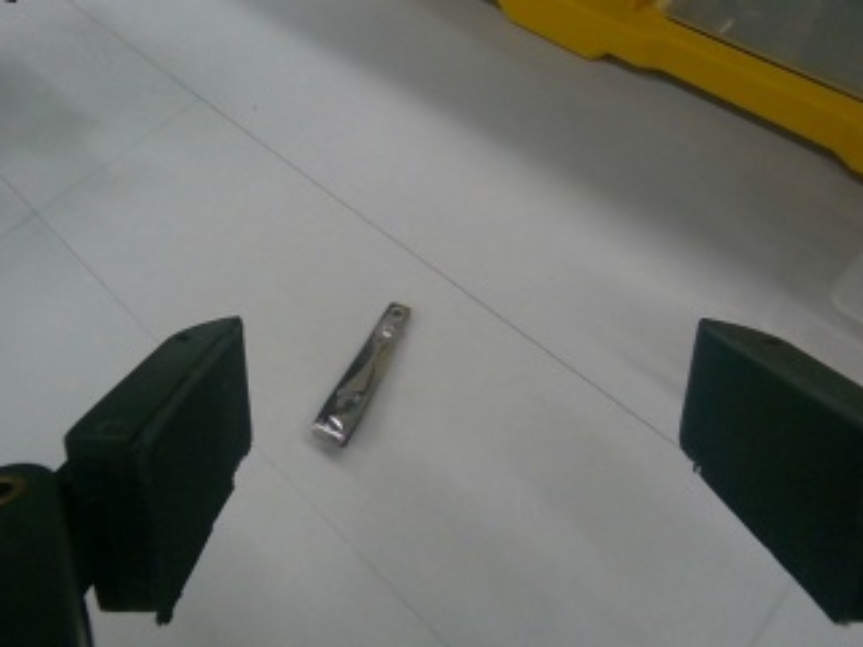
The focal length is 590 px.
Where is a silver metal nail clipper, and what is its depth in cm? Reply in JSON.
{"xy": [335, 424], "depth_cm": 19.3}
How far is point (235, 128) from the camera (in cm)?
27.4
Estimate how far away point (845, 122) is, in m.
0.214
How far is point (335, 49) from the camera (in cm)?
29.6
